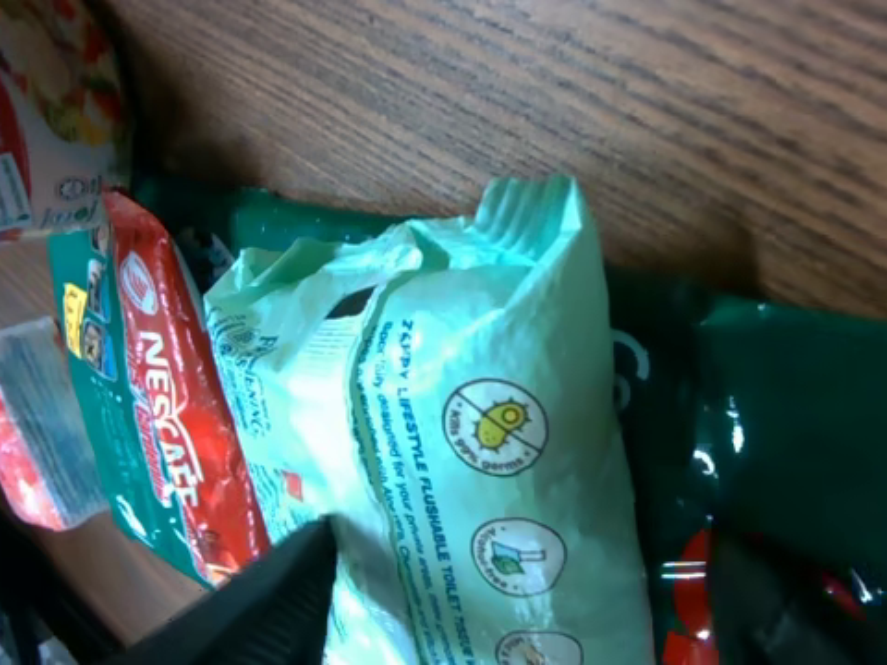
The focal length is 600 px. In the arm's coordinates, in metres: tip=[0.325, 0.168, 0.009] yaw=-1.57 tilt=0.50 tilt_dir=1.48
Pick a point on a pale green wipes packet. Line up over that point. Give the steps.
Pale green wipes packet: at (472, 460)
Spot straight below the gripper: (520, 550)
Offset right in the picture ~ 0.002 m
Offset up in the picture ~ 0.026 m
Picture right, in the arm's axes = (cos(yaw), sin(yaw)) = (cos(-1.57), sin(-1.57)) = (0.001, -1.000)
Picture up, in the arm's axes = (-sin(yaw), cos(yaw)) = (1.000, 0.001)
Move = offset right * picture right + offset up * picture up = 0.002 * (0.001, -1.000) + 0.026 * (1.000, 0.001) = (0.026, -0.002) m
Goal = tip + move = (0.325, 0.168) + (0.026, -0.002) = (0.351, 0.166) m
Distance to move = sqrt(0.026**2 + (-0.002)**2) = 0.026 m
Already lined up (within 0.02 m)? 0.026 >= 0.02, so no
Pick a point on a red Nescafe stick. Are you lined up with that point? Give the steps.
Red Nescafe stick: at (169, 425)
Spot straight below the gripper: (520, 550)
Offset right in the picture ~ -0.102 m
Offset up in the picture ~ -0.010 m (measured in the arm's xy plane; from this camera angle, the point appears above the landing spot)
Picture right, in the arm's axes = (cos(yaw), sin(yaw)) = (cos(-1.57), sin(-1.57)) = (0.001, -1.000)
Picture up, in the arm's axes = (-sin(yaw), cos(yaw)) = (1.000, 0.001)
Move = offset right * picture right + offset up * picture up = -0.102 * (0.001, -1.000) + (-0.010) * (1.000, 0.001) = (-0.010, 0.102) m
Goal = tip + move = (0.325, 0.168) + (-0.010, 0.102) = (0.315, 0.270) m
Distance to move = sqrt((-0.010)**2 + 0.102**2) = 0.102 m
Lined up (within 0.02 m)? 0.102 >= 0.02, so no
